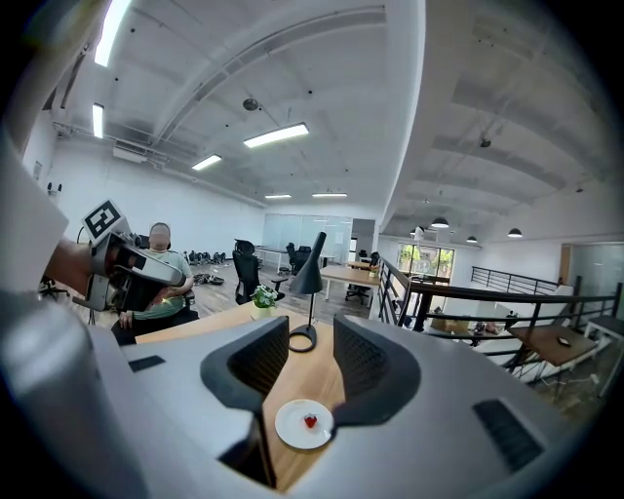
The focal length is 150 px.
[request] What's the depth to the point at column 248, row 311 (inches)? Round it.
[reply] Approximately 32 inches.
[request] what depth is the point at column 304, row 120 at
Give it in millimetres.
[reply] 2458 millimetres or so.
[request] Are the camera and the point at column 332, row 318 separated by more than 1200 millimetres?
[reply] yes
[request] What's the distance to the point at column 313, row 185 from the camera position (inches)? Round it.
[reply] Roughly 228 inches from the viewpoint.
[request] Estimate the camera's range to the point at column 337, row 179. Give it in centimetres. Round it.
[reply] Roughly 505 centimetres.
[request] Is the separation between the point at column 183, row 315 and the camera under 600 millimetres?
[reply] no
